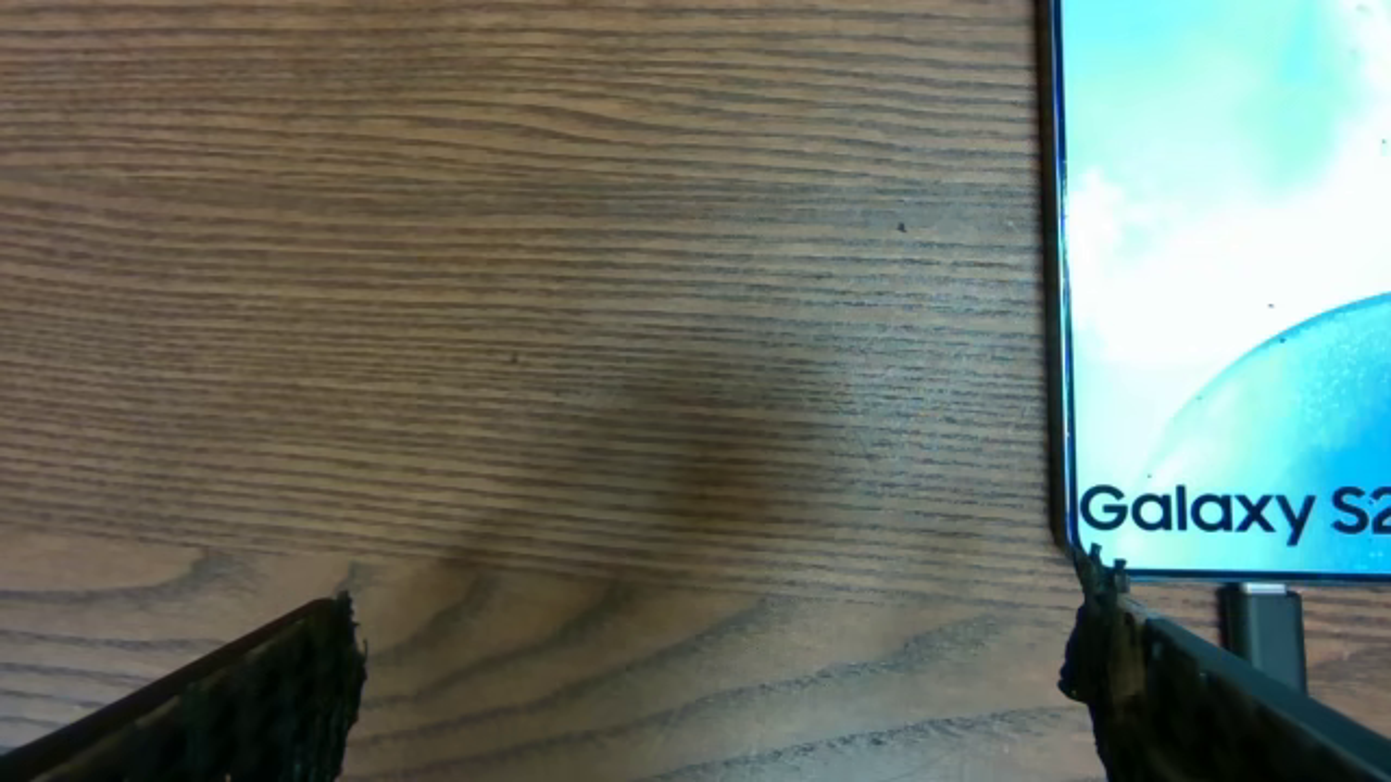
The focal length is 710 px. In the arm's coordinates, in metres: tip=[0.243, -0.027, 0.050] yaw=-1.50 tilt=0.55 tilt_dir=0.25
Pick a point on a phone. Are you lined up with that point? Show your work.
Phone: pixel (1220, 98)
Spot straight below the gripper: (722, 568)
Error right in the picture: about 0.101 m
Error up in the picture: about 0.099 m
Picture right, in the arm's axes = (cos(yaw), sin(yaw)) = (cos(-1.50), sin(-1.50)) = (0.071, -0.997)
Picture up, in the arm's axes = (-sin(yaw), cos(yaw)) = (0.997, 0.071)
Move = error right * picture right + error up * picture up = 0.101 * (0.071, -0.997) + 0.099 * (0.997, 0.071) = (0.106, -0.094) m
Goal = tip + move = (0.243, -0.027) + (0.106, -0.094) = (0.349, -0.121) m
Distance to move = sqrt(0.106^2 + (-0.094)^2) = 0.142 m
Lined up (within 0.02 m)? 0.142 >= 0.02, so no
